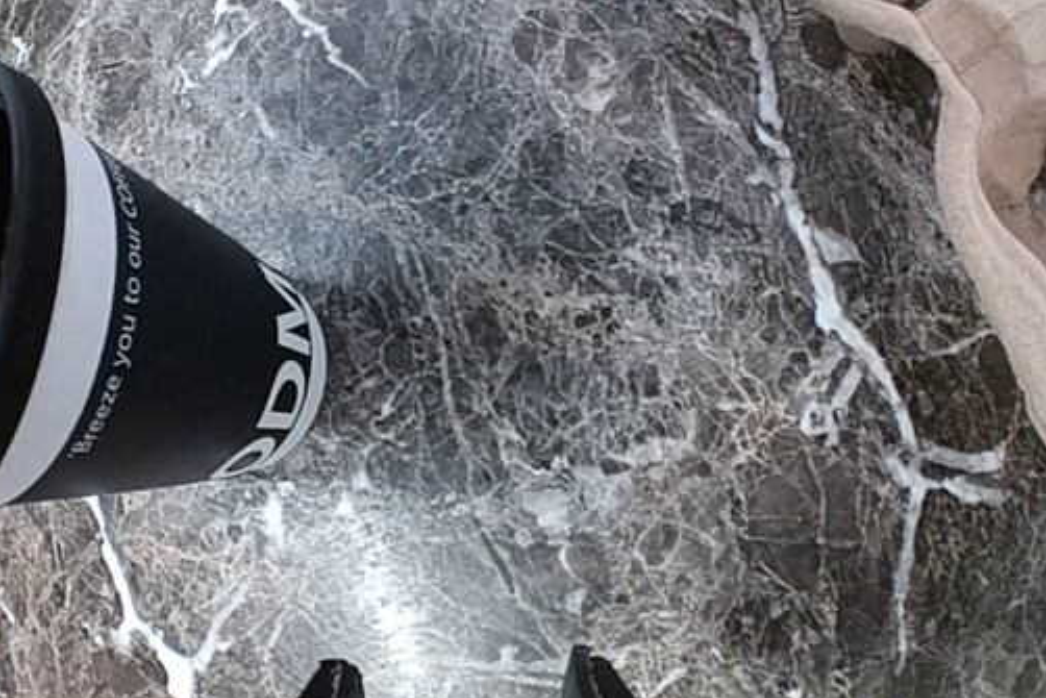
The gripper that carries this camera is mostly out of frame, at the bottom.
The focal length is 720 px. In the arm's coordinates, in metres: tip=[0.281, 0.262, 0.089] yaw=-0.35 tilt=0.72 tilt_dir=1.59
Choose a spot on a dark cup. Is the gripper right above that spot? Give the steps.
Dark cup: pixel (38, 332)
Going straight down, the gripper lands at: (561, 605)
Error right in the picture: about -0.056 m
Error up in the picture: about 0.050 m
Picture right, in the arm's axes = (cos(yaw), sin(yaw)) = (cos(-0.35), sin(-0.35)) = (0.939, -0.343)
Picture up, in the arm's axes = (-sin(yaw), cos(yaw)) = (0.343, 0.939)
Move = error right * picture right + error up * picture up = -0.056 * (0.939, -0.343) + 0.050 * (0.343, 0.939) = (-0.035, 0.066) m
Target = tip + move = (0.281, 0.262) + (-0.035, 0.066) = (0.246, 0.328) m
Distance to move = sqrt((-0.035)^2 + 0.066^2) = 0.075 m
Lined up (within 0.02 m)? 0.075 >= 0.02, so no
